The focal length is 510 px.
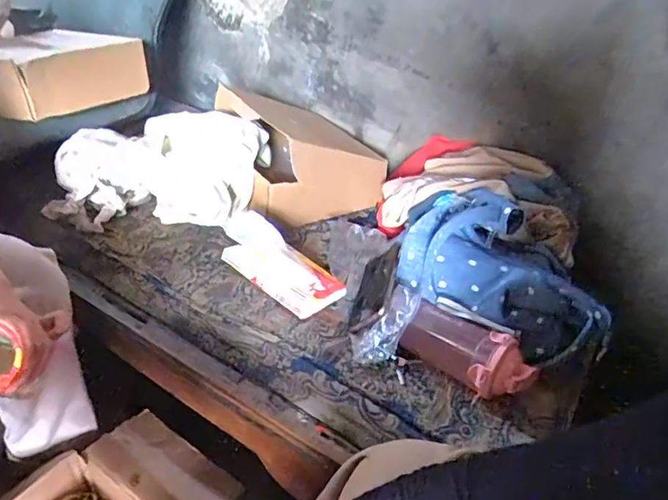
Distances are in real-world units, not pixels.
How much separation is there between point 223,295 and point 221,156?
237 millimetres

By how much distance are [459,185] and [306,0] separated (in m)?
0.49

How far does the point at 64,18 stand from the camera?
3.359 feet

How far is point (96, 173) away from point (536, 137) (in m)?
0.76

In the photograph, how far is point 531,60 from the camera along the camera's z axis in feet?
2.48

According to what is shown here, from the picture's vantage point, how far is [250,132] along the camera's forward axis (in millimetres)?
845

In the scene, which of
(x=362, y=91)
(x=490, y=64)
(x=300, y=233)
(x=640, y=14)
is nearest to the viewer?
(x=640, y=14)

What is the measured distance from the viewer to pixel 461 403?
2.135 ft

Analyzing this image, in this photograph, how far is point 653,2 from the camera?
610 mm

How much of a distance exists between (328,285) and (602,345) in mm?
388

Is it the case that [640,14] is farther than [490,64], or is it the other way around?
[490,64]

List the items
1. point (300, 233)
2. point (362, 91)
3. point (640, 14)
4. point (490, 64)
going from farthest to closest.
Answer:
1. point (362, 91)
2. point (300, 233)
3. point (490, 64)
4. point (640, 14)

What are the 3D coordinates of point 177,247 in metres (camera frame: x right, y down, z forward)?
(-0.255, -0.004, 0.827)

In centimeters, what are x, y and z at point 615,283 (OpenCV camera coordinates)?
(48.3, 5.7, 87.7)

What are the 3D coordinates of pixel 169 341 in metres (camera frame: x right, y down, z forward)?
(-0.238, 0.133, 0.736)

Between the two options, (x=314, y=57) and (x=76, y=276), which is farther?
(x=314, y=57)

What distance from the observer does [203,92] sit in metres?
1.23

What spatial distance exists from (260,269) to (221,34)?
2.032 feet

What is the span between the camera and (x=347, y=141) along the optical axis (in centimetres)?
97.8

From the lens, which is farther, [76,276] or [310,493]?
[76,276]

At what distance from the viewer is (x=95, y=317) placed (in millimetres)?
759

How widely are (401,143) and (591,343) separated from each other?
532mm

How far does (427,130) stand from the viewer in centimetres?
98.3
